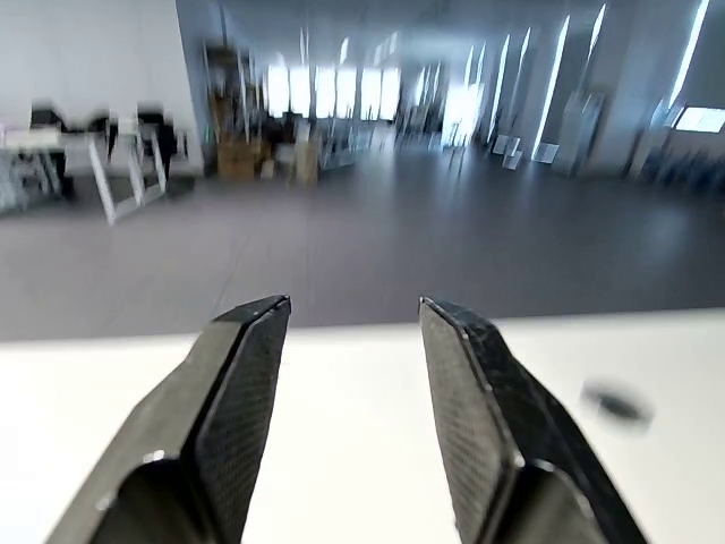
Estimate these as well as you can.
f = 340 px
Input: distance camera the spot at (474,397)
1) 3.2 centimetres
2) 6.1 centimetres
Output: 2
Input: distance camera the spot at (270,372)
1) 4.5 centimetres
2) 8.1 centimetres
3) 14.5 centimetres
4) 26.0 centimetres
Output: 2
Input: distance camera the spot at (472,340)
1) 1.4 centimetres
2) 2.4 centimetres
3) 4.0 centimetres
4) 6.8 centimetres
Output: 4
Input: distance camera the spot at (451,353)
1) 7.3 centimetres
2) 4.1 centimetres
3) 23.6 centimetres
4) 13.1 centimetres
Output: 1
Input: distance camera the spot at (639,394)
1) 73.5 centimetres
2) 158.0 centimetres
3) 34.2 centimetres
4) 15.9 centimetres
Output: 3
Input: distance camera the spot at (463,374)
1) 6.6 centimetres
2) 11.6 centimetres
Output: 1
